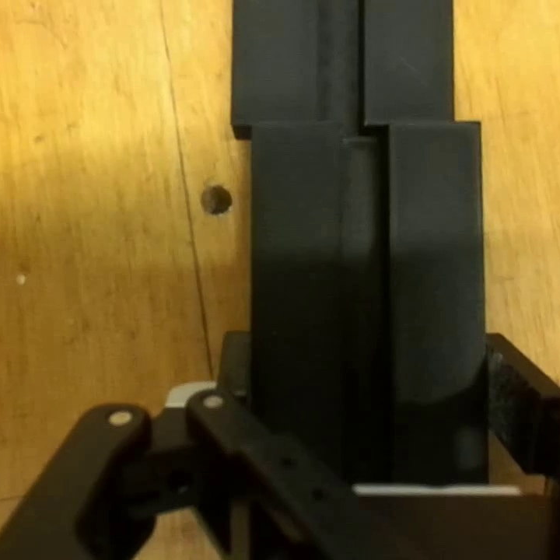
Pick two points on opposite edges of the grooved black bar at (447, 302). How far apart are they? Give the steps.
Actual span ≈ 2.4 cm
Opposite edges: (390, 304), (483, 302)
Span in the image = √((483 - 390)² + (304 - 302)²) = 93 px
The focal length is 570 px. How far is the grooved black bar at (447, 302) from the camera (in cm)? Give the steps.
Distance = focal length · actual span / span in the image = 570 · 2.4 / 93 = 14.7 cm
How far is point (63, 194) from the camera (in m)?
0.178
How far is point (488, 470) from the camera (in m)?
0.147
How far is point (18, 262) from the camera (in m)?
0.177
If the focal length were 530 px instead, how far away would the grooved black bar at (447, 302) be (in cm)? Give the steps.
Distance = focal length · actual span / span in the image = 530 · 2.4 / 93 = 13.7 cm
